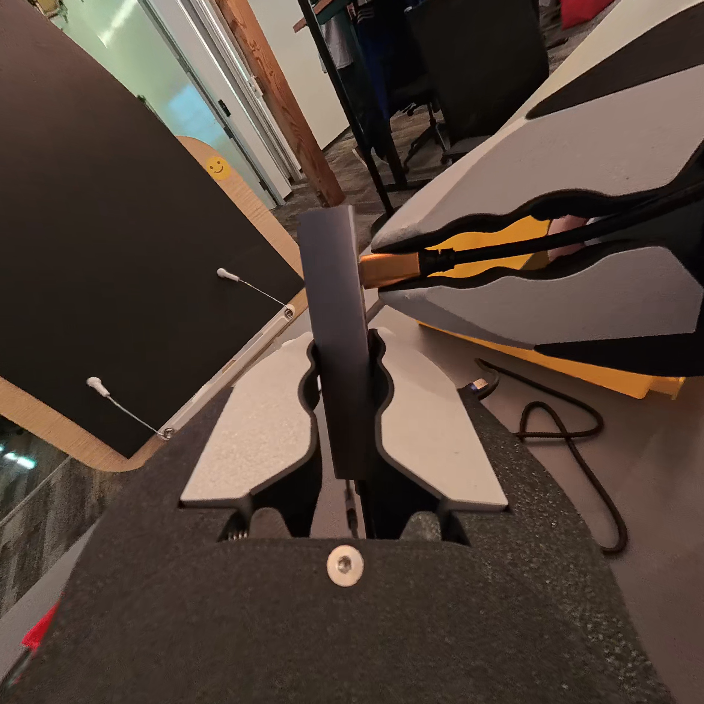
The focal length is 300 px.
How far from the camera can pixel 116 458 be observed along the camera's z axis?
1.066ft

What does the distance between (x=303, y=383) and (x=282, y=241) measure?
336mm

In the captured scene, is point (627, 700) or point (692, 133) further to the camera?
point (692, 133)

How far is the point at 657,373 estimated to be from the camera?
0.093 m

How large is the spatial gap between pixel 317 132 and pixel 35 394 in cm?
541.7

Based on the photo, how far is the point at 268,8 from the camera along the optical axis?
12.226ft

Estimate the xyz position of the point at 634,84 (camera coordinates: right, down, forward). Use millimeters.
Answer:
(71, -67, 77)

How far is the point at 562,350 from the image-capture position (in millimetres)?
98

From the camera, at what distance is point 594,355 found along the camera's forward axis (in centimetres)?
9.6

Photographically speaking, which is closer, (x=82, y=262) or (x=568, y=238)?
(x=568, y=238)

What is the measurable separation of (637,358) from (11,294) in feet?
1.488

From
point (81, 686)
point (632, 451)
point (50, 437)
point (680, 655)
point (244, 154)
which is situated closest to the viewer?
point (81, 686)

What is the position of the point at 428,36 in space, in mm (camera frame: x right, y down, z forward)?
(251, -1043, 1014)

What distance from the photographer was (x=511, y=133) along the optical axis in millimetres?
86

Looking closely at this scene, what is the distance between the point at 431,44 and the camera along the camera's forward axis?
3.356 ft

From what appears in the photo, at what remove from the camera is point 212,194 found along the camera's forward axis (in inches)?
13.67

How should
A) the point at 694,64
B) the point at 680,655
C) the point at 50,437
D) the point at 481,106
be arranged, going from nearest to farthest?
the point at 694,64 < the point at 680,655 < the point at 50,437 < the point at 481,106

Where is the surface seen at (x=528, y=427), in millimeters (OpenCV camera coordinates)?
(176, 76, 304)

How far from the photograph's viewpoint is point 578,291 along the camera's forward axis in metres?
0.092

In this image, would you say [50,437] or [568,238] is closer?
[568,238]

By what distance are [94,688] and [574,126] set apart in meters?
0.144

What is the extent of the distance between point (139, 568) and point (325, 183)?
3.251m

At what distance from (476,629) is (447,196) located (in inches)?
3.96
